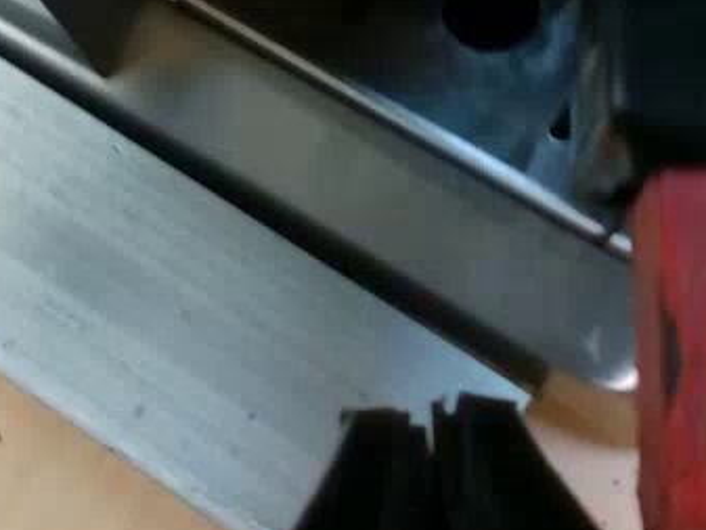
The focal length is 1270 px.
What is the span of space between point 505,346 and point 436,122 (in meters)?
0.044

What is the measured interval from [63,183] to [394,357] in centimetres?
7.2

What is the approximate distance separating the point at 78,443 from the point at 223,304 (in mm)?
69

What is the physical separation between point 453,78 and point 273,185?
40 millimetres

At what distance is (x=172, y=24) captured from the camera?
0.810 ft

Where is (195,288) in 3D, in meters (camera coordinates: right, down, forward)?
(-0.029, 0.004, 0.238)

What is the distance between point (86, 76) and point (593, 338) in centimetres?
11.0

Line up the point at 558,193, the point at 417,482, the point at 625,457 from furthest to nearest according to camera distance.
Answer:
1. the point at 625,457
2. the point at 558,193
3. the point at 417,482

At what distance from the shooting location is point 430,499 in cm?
10.0

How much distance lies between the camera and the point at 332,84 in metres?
0.239

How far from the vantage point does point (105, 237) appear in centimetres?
24.2

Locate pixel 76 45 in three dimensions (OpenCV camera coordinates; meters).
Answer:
(-0.051, -0.041, 0.235)

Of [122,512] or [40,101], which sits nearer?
[40,101]

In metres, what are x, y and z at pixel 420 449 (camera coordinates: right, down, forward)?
(0.006, 0.015, 0.106)

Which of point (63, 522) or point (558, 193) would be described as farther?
point (63, 522)

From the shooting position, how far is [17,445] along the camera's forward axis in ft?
0.942

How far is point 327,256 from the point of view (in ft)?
0.788

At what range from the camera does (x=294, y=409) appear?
23.1 centimetres

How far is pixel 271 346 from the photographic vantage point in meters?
0.234

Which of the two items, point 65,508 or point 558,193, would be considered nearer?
point 558,193

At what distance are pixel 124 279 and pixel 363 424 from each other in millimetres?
135

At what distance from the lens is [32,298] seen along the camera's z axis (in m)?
0.241

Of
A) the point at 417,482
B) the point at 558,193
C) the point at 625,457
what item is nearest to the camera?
the point at 417,482
